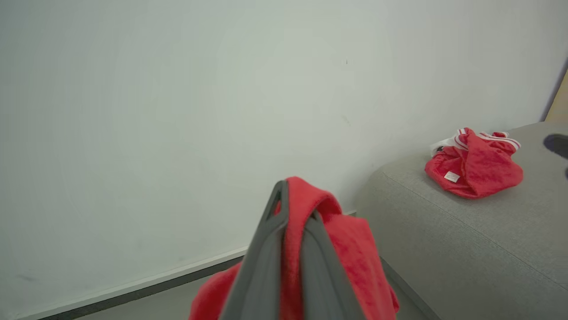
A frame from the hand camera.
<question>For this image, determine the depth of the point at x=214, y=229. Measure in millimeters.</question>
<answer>645 mm</answer>
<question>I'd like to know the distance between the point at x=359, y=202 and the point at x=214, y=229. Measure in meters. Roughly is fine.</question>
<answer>0.45 m</answer>
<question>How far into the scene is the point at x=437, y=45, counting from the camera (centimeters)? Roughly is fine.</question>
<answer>67 cm</answer>
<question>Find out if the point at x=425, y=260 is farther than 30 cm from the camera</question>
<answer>yes</answer>
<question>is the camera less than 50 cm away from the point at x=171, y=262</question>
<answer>no</answer>
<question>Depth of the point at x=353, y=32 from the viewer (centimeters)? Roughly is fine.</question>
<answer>55 cm</answer>
